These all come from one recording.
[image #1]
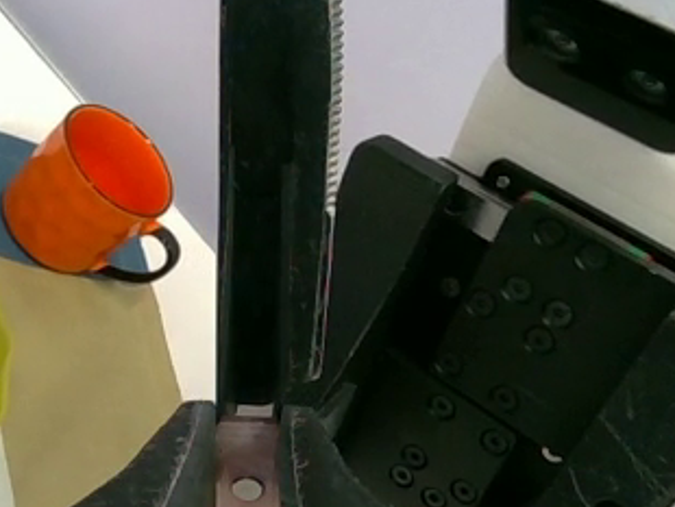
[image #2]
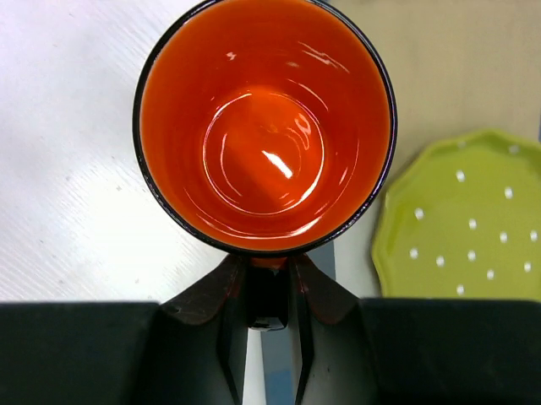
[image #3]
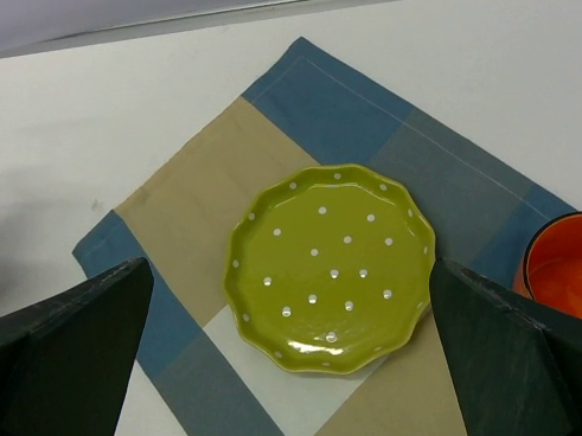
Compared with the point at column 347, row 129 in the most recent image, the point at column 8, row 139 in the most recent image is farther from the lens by 144 mm.
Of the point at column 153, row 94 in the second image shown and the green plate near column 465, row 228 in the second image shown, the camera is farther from the green plate near column 465, row 228 in the second image shown.
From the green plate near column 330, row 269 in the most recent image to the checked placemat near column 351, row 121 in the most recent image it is 162 mm.
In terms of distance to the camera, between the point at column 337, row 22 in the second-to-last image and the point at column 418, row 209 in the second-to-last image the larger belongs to the point at column 418, row 209 in the second-to-last image.
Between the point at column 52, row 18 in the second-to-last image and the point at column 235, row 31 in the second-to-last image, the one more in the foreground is the point at column 235, row 31 in the second-to-last image.
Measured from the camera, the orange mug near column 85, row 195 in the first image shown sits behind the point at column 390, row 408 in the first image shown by 321 mm.
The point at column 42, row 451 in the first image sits 487 mm from the camera.
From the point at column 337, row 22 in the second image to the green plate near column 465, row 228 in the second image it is 247 mm.
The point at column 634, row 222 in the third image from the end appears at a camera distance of 186 mm.
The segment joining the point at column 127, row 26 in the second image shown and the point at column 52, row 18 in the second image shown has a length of 54 mm.
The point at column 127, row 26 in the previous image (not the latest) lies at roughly 254 mm from the camera.
